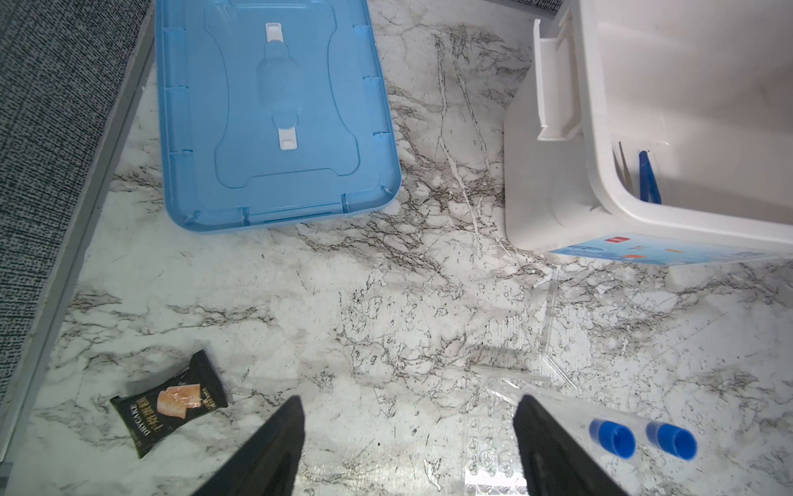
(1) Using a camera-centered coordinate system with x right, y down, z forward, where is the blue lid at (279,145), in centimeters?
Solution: (-14.8, -11.8, 31.9)
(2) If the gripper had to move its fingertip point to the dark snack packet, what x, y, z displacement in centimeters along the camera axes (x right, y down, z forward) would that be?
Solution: (-21.6, 7.4, 14.0)
